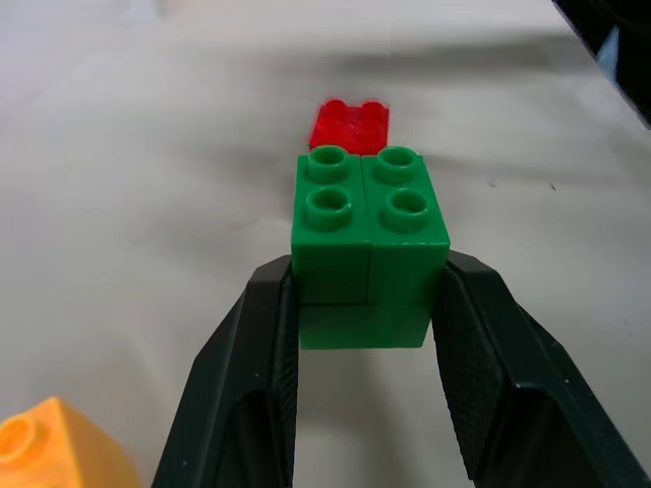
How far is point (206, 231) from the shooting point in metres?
0.178

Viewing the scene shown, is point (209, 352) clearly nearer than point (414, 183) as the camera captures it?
Yes

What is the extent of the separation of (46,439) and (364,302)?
0.077 meters

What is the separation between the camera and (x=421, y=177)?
0.311ft

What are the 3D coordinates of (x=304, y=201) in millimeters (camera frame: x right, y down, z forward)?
(-5, -10, 90)

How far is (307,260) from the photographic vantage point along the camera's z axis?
8.3 cm

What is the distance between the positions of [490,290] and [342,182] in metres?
0.041

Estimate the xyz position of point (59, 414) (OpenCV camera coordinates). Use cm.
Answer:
(-6.2, 3.9, 9.2)

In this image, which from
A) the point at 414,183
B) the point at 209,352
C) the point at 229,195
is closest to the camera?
the point at 209,352

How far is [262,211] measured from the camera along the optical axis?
186mm

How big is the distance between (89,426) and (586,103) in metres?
0.289

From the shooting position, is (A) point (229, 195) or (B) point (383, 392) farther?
(A) point (229, 195)

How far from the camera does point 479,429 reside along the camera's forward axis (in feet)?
0.215

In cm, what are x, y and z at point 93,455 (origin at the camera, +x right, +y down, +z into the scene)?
(-5.5, 5.0, 9.4)

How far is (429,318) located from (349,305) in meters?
0.020

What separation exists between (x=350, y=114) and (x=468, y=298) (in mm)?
125

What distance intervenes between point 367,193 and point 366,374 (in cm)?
5.7

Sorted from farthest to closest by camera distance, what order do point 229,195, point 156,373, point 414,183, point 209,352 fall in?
point 229,195
point 156,373
point 414,183
point 209,352

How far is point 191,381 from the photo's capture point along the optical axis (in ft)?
0.211

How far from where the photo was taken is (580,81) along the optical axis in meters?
0.258

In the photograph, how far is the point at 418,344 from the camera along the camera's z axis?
104 mm

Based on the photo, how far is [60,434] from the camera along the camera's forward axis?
0.089 meters
